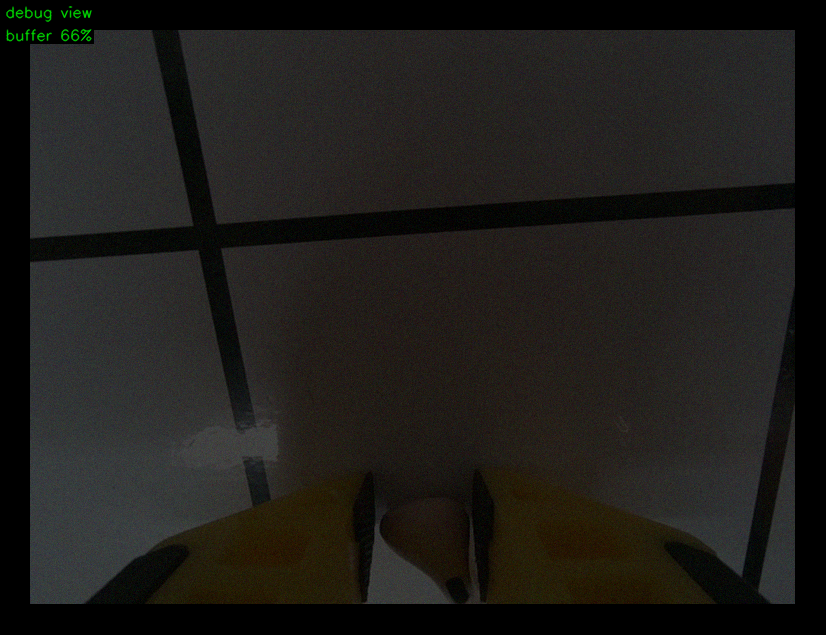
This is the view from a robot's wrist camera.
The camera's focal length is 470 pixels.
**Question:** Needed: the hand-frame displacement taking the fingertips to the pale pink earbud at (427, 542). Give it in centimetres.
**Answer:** Move the gripper 0.1 centimeters to the right, 0.5 centimeters down and 0.7 centimeters back.

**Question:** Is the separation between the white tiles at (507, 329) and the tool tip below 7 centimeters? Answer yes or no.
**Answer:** yes

